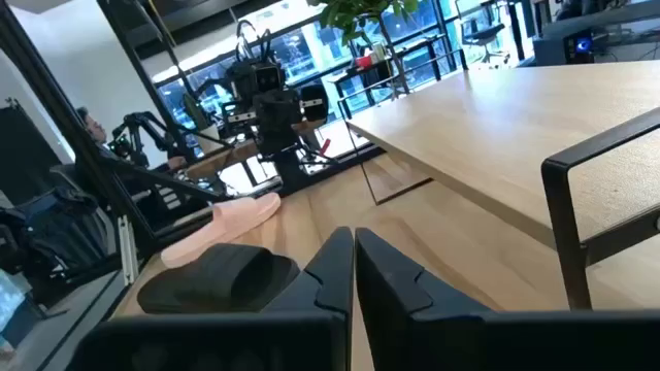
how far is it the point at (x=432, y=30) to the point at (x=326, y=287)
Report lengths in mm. ~3672 mm
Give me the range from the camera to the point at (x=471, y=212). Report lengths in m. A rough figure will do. ~0.42 m
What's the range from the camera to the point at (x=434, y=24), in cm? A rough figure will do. ~323 cm
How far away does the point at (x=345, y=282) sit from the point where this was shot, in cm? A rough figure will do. ~7 cm
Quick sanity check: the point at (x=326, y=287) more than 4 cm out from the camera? yes
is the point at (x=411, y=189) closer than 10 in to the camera no
